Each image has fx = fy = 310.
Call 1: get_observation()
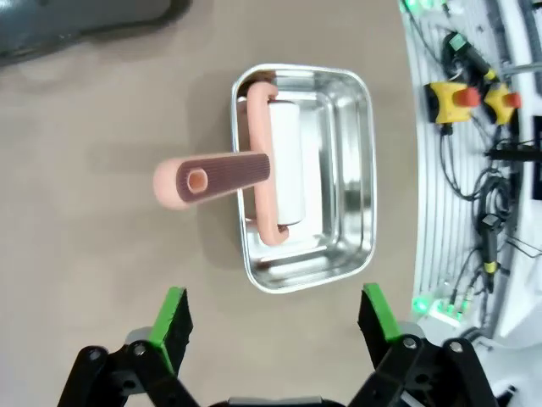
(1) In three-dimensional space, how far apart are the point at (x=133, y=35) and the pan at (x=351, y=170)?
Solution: around 0.249 m
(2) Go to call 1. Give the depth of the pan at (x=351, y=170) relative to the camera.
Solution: around 0.297 m
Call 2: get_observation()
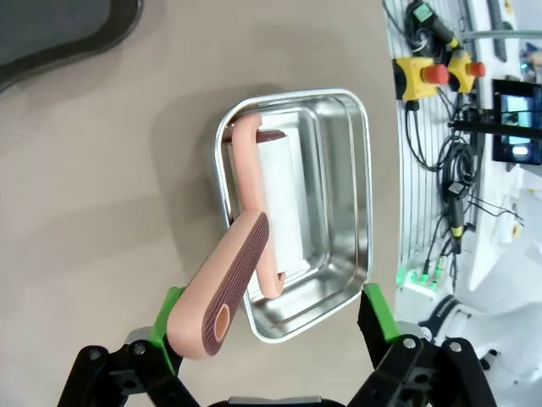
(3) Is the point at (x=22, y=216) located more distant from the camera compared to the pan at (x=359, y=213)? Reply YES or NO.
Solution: NO
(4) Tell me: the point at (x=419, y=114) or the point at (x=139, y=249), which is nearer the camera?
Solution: the point at (x=139, y=249)
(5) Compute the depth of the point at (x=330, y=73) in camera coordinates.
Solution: around 0.268 m
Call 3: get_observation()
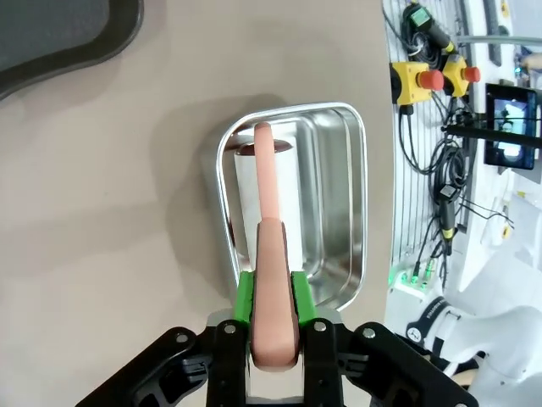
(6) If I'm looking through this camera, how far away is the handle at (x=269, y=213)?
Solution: around 0.174 m
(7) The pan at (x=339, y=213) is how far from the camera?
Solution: around 0.282 m
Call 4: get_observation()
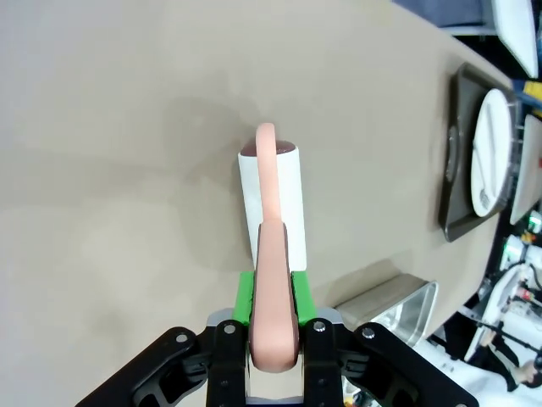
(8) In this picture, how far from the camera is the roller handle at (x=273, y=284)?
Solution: around 0.130 m
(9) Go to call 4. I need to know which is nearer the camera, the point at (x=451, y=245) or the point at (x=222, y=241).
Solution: the point at (x=222, y=241)
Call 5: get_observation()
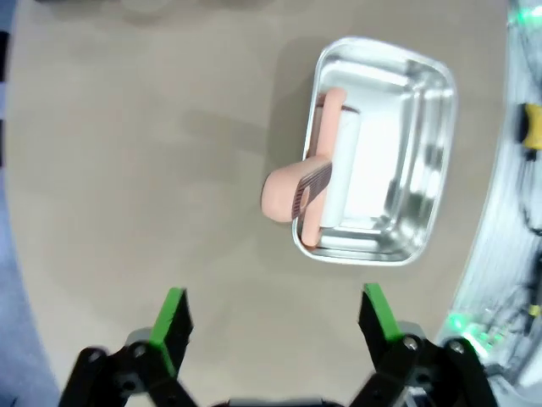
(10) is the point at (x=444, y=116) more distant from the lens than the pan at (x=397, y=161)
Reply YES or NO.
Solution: NO
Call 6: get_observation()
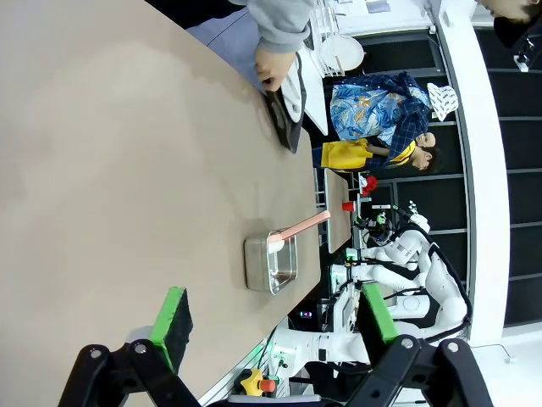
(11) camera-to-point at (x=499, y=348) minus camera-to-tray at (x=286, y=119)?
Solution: around 2.449 m
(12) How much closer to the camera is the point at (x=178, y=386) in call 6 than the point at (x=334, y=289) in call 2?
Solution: 0.200 m
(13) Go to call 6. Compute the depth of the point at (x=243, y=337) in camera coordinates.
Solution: around 0.562 m
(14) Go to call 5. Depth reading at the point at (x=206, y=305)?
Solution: around 0.337 m
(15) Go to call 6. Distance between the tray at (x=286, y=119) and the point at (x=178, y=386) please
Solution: around 0.781 m
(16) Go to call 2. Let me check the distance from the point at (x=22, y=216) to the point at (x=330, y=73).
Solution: around 0.284 m
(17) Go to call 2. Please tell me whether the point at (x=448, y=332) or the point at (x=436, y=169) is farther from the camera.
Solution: the point at (x=436, y=169)
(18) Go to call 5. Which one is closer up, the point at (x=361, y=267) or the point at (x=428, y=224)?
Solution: the point at (x=428, y=224)
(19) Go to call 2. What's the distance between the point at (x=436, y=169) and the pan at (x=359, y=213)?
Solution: around 0.506 m
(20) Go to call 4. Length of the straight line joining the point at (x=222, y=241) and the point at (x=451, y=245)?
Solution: around 0.463 m
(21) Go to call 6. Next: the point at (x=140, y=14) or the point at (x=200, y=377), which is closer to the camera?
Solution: the point at (x=140, y=14)
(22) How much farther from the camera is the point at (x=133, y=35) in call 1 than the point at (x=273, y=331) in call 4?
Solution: 0.126 m
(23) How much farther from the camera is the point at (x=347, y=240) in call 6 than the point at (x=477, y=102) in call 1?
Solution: 2.465 m
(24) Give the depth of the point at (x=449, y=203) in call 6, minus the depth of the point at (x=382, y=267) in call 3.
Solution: 3.722 m
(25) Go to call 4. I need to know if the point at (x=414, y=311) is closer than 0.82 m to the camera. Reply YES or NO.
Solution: YES
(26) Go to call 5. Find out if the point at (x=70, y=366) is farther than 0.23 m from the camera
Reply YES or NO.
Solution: YES
